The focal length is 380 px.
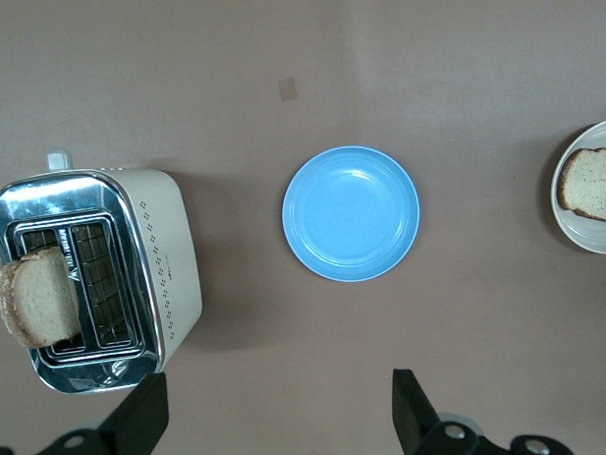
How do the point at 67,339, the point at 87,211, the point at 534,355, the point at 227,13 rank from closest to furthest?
the point at 87,211 < the point at 67,339 < the point at 227,13 < the point at 534,355

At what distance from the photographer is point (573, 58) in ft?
1.764

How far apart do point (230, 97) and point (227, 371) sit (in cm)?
43.0

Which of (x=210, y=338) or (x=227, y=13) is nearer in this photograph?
(x=227, y=13)

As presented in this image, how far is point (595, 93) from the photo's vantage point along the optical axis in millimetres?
545

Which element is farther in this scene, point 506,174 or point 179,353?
point 179,353

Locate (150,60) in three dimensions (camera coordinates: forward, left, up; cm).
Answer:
(54.5, 21.7, 23.8)

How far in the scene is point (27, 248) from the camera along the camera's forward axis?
0.406 m

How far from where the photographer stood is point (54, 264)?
40.9 centimetres

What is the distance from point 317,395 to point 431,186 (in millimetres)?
384

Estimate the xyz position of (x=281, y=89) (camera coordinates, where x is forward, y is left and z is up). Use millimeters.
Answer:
(550, 31, 197)

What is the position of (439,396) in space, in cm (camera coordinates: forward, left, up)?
(62.2, -22.8, -28.1)

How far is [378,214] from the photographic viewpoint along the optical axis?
1.859 ft

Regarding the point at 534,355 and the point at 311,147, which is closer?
the point at 311,147

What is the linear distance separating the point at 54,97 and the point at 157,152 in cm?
16.6

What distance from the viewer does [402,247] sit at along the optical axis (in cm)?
56.8

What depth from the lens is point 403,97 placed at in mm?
549

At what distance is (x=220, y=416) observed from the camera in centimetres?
63.3

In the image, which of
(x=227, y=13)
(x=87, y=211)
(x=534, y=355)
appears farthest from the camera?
(x=534, y=355)

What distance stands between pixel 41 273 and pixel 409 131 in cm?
49.4

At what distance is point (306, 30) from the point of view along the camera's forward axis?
53.7 centimetres

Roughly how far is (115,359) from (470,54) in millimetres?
607

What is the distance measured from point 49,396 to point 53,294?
1.134 feet
